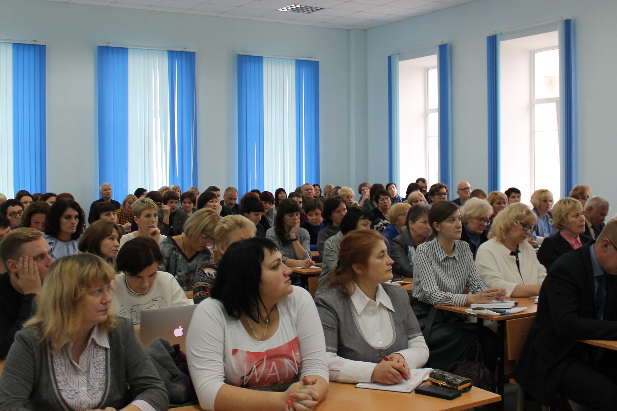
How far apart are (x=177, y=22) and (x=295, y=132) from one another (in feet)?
10.2

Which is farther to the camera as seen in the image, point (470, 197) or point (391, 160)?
point (391, 160)

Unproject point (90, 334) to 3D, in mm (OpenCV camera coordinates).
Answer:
(-792, 469, 2261)

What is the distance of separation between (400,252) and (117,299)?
253 cm

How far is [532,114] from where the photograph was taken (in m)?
10.2

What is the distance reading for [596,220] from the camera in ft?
19.3

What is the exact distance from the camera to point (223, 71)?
38.4 ft

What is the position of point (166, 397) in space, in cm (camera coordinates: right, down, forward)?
(-52, 71, 229)

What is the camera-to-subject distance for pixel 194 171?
11.4m

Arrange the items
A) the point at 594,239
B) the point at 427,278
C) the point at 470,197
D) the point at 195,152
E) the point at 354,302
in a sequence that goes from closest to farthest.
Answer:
the point at 354,302 → the point at 427,278 → the point at 594,239 → the point at 470,197 → the point at 195,152

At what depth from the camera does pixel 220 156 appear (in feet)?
38.5

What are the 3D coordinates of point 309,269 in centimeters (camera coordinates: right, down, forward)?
(1, 58, 562)

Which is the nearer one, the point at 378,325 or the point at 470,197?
the point at 378,325

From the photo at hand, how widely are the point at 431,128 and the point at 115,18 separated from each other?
6.32m

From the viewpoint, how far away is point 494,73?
9.92 meters

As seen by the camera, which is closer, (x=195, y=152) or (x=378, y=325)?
(x=378, y=325)

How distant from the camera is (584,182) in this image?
8.77 meters

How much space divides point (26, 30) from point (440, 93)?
7143mm

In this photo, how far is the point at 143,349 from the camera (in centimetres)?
238

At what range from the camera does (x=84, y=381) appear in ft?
7.35

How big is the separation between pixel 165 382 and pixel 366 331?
946 millimetres

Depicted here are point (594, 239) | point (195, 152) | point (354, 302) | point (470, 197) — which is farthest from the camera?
point (195, 152)

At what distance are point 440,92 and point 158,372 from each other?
30.5 ft
